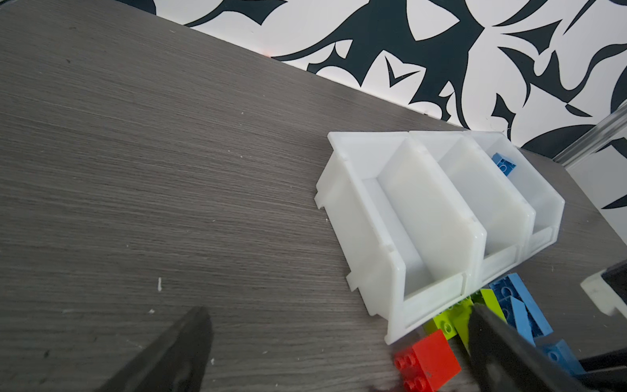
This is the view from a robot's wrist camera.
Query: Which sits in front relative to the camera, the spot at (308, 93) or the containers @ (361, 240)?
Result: the containers @ (361, 240)
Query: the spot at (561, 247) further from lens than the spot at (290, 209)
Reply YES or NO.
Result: YES
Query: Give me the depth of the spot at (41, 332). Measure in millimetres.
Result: 190mm
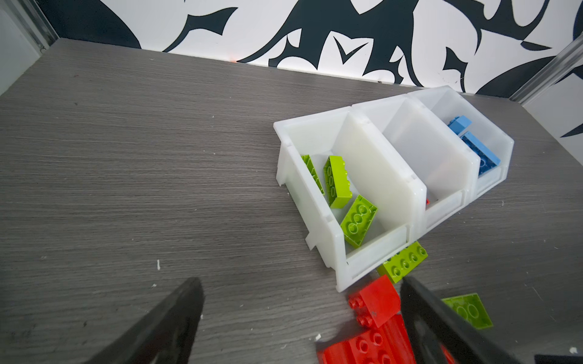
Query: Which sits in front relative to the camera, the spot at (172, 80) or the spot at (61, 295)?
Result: the spot at (61, 295)
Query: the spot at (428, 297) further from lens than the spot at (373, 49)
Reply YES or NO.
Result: NO
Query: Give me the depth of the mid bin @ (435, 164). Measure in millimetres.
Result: 320mm
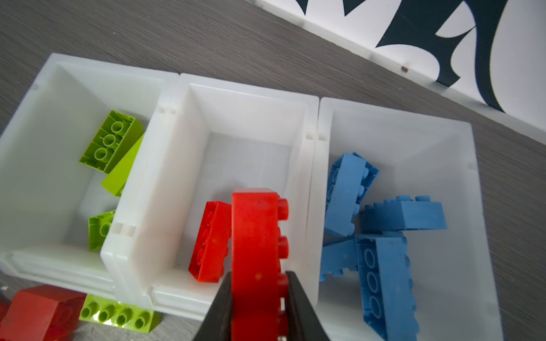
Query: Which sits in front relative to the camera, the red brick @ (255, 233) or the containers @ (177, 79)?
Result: the red brick
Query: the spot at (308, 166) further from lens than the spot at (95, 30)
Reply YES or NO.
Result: NO
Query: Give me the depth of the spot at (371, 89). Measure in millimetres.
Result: 259mm
